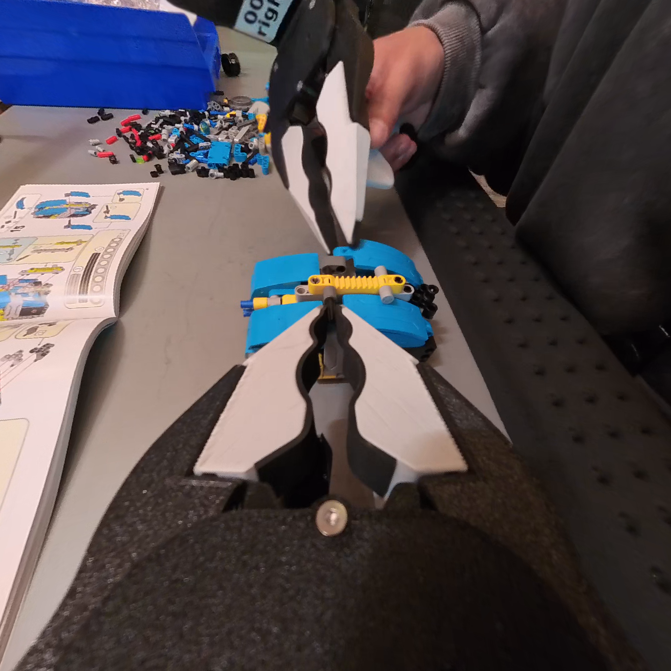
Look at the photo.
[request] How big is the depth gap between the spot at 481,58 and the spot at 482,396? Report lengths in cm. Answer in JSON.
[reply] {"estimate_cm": 4.5}
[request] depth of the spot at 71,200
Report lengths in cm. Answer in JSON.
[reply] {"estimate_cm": 27.7}
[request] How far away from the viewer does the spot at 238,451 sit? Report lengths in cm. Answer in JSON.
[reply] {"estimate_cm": 6.7}
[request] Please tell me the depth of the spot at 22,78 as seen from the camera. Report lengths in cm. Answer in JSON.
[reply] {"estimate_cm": 36.6}
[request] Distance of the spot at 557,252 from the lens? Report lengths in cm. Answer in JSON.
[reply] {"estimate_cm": 23.9}
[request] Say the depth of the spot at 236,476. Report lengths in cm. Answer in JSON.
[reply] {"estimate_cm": 6.3}
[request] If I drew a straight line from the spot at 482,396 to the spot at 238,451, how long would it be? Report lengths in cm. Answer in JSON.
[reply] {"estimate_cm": 18.0}
